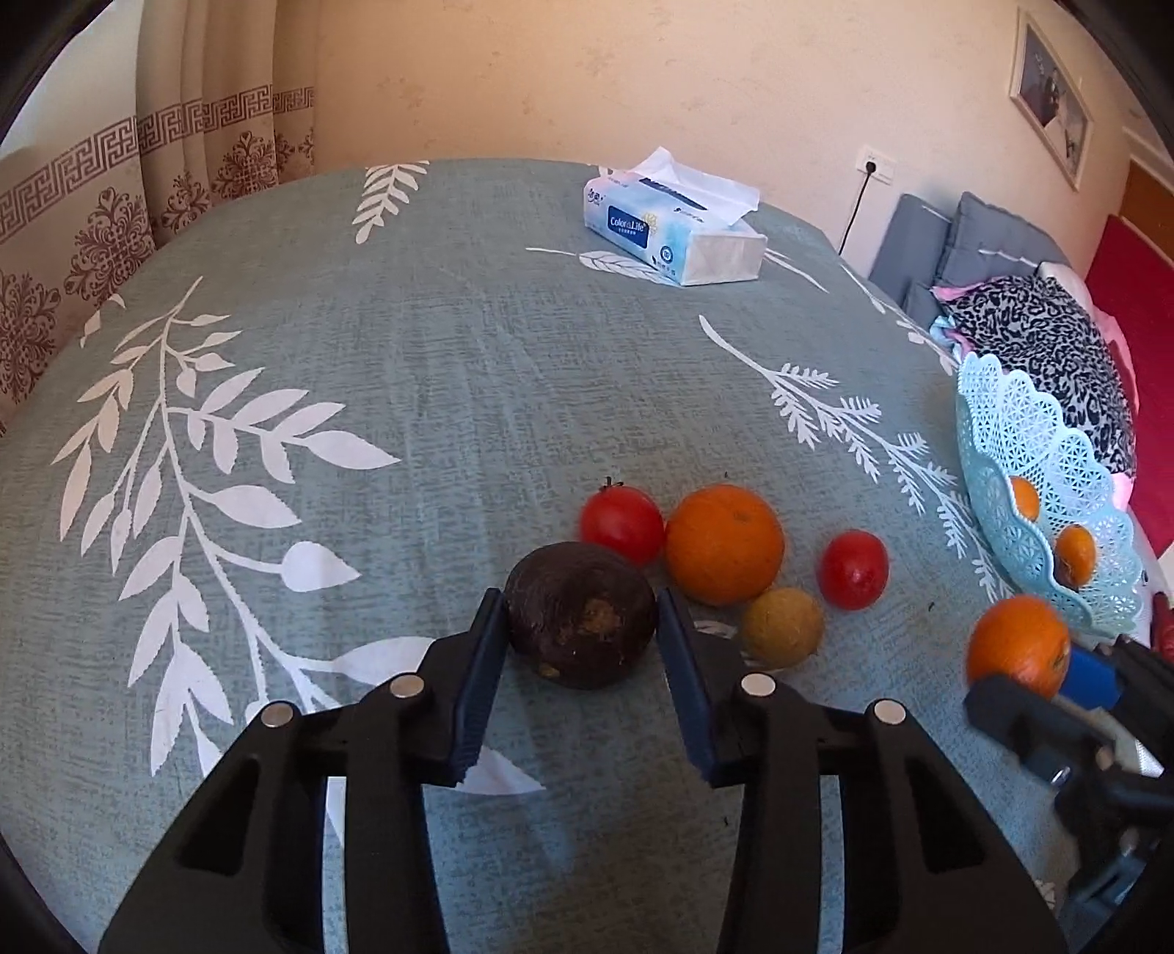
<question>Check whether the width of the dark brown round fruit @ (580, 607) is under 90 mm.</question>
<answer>Yes</answer>
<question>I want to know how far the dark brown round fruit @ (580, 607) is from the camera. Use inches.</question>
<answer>About 4.2 in</answer>
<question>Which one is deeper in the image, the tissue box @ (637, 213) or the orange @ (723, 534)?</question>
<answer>The tissue box</answer>
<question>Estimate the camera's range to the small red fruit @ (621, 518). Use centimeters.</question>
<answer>About 13.4 cm</answer>
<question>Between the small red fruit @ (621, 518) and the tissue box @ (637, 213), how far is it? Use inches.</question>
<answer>About 9.8 in</answer>
